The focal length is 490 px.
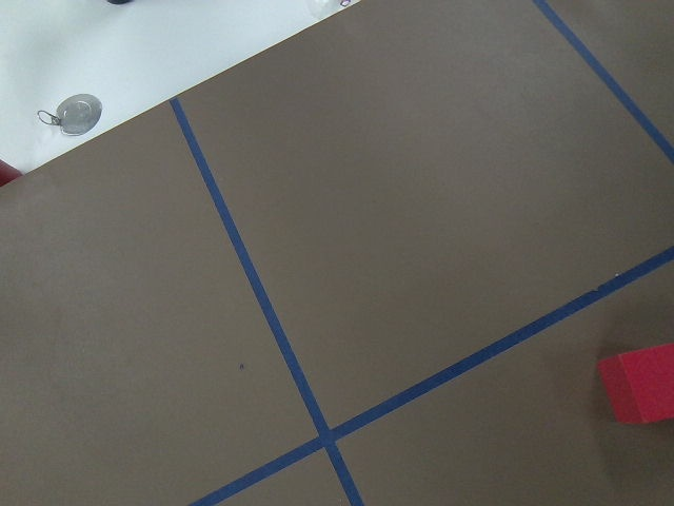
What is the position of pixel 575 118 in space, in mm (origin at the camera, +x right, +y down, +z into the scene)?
(234, -134, 480)

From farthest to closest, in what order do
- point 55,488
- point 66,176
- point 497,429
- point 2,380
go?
point 66,176 → point 2,380 → point 55,488 → point 497,429

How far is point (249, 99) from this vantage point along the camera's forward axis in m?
0.54

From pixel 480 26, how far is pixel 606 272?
288 millimetres

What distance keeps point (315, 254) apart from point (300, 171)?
0.09m

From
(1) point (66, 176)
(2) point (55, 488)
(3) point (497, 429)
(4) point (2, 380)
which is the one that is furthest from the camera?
(1) point (66, 176)

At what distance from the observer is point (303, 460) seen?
42.2 centimetres

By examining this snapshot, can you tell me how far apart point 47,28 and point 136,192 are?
0.35 metres

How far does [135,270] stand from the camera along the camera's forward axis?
0.49 m

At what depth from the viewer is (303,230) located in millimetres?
483

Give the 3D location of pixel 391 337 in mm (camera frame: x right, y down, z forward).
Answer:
(49, 75, 442)

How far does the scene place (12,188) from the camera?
1.783ft

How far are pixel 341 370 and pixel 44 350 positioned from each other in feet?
0.97

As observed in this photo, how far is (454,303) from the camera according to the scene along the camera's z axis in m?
0.44

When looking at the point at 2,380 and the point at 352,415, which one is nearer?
the point at 352,415

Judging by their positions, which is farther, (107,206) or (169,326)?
(107,206)

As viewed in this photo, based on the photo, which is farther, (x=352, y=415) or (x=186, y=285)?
(x=186, y=285)

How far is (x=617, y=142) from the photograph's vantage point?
46.7cm

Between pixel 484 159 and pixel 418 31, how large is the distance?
16.9 cm

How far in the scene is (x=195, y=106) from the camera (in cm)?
54.2

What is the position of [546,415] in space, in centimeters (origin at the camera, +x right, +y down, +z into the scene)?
(17.4, 13.4, 40.7)

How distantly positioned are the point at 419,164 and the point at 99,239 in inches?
13.34

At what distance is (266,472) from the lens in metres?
0.42
